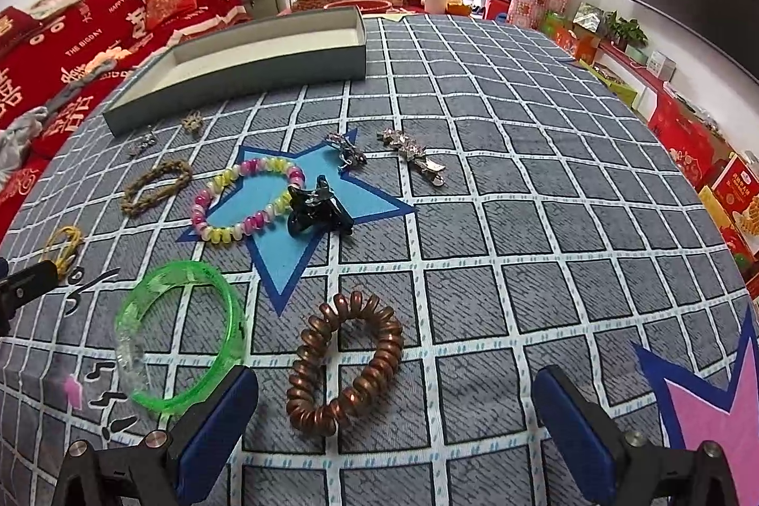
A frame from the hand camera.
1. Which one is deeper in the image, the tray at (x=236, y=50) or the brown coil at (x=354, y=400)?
Measured from the camera, the farther of the brown coil at (x=354, y=400) and the tray at (x=236, y=50) is the tray.
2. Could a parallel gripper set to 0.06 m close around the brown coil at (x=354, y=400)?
Yes
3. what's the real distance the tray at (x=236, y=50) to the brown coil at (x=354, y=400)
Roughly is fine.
The distance of the tray at (x=236, y=50) from the brown coil at (x=354, y=400) is about 48 cm.
